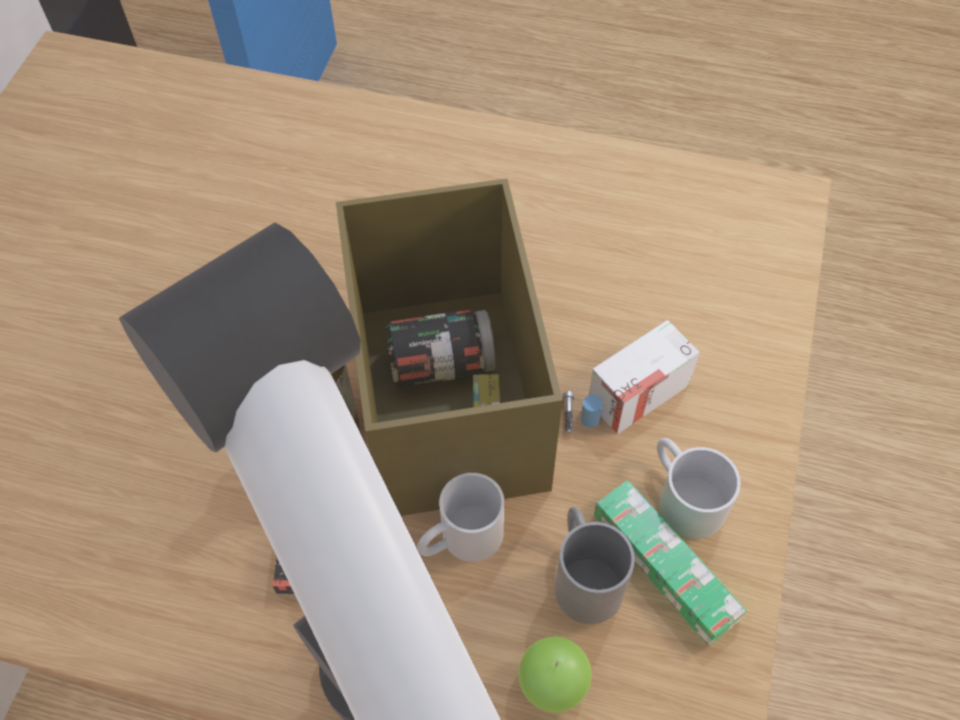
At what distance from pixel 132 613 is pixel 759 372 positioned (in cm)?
80.6

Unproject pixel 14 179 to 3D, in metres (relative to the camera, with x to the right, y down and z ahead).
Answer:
(-0.674, -0.261, 1.490)

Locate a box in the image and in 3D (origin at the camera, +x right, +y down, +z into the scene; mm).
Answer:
(671, 564), at (211, 226, 1134)

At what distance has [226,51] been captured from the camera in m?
2.417

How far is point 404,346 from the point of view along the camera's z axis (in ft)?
4.050

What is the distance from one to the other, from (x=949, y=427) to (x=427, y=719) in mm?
2073

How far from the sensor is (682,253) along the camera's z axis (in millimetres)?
1407

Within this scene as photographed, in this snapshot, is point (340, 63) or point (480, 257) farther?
point (340, 63)

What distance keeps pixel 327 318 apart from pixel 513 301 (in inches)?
27.36

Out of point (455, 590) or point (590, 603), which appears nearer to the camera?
point (590, 603)

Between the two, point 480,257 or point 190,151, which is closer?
point 480,257

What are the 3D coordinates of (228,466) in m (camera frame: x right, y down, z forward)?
(-0.304, 0.129, 1.244)

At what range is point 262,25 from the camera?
96.69 inches

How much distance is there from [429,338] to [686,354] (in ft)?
1.011

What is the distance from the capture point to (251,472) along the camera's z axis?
56.2 cm

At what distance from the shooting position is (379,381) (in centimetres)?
130.2

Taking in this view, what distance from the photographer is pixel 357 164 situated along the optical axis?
4.916 ft

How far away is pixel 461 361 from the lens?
49.01 inches

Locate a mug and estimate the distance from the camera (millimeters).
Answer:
(468, 512), 1205 millimeters
